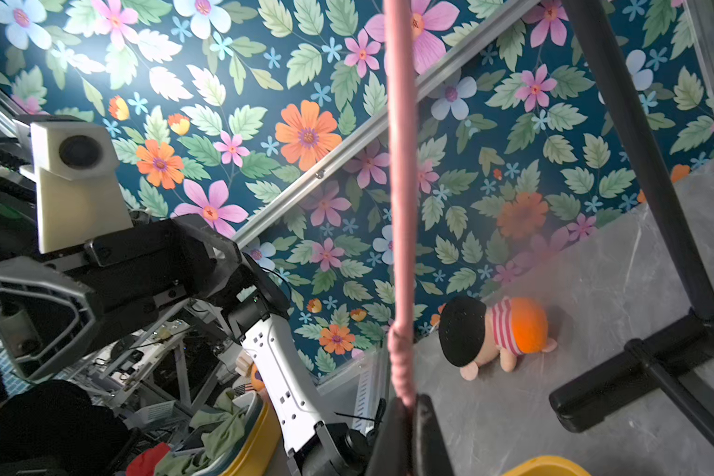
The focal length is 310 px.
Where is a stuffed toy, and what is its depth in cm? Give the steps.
Position in the image: (481, 332)
Opposite edges: (440, 343), (546, 319)
Span in pixels = √((546 − 440)² + (343 − 319)²) = 109 px
True span ≈ 16.8 cm
Distance from the camera = focal length × true span / span in pixels = 310 × 16.8 / 109 = 47.8 cm
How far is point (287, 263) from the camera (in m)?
0.706
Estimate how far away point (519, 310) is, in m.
0.476
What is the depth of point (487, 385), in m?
0.503
